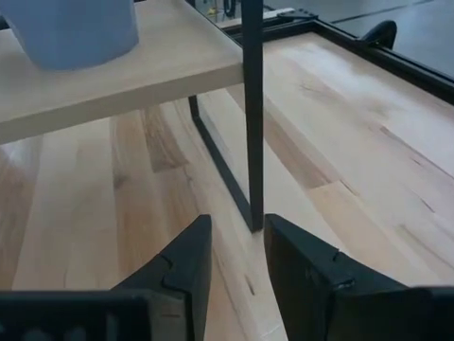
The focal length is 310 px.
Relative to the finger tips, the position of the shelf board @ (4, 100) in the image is higher.
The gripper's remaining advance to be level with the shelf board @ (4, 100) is 2.8 in.
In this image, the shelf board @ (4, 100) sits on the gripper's left.
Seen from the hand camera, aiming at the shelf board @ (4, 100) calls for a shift up.
